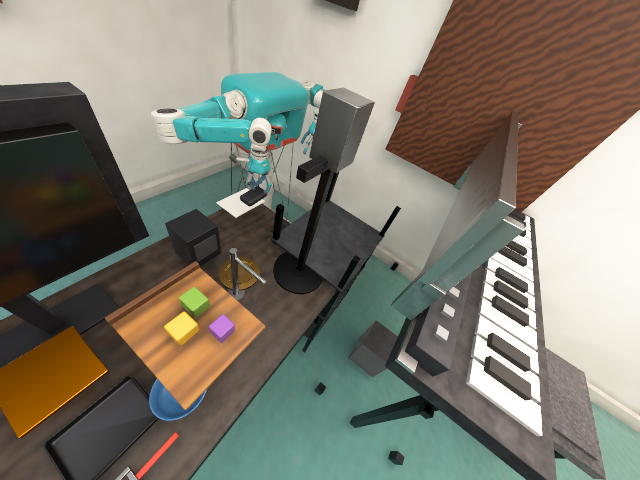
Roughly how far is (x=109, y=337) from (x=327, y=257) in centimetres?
70.8

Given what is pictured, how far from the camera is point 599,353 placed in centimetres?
149.2

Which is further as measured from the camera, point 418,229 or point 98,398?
point 418,229

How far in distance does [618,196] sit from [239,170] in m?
2.743

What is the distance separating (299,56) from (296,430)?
2.288 m

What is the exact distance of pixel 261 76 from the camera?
112.3 cm

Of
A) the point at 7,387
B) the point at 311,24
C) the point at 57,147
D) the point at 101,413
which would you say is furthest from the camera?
the point at 311,24

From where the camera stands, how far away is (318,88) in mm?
1272

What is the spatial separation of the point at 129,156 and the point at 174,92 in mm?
583

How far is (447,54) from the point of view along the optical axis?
1.111m

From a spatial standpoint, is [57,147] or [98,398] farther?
[98,398]

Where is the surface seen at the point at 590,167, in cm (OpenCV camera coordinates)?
(128.9, -34.5, 109.6)

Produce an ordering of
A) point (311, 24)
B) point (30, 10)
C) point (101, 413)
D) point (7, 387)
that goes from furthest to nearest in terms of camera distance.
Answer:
point (311, 24) → point (30, 10) → point (101, 413) → point (7, 387)

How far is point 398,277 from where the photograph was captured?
2004 mm

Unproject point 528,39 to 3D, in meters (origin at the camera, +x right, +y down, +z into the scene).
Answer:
(0.861, -0.828, 0.950)

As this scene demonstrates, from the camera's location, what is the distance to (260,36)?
1.693 m

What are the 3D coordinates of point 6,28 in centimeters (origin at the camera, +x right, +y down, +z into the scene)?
(-140.9, -95.1, 103.4)

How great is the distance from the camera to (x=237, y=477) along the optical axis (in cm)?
101.2

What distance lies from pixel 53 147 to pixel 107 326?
19.48 inches

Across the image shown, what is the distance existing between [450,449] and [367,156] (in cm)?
185.5

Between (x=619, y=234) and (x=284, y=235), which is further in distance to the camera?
(x=619, y=234)

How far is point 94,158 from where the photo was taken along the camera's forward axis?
0.448 m

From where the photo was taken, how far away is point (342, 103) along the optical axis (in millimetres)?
432
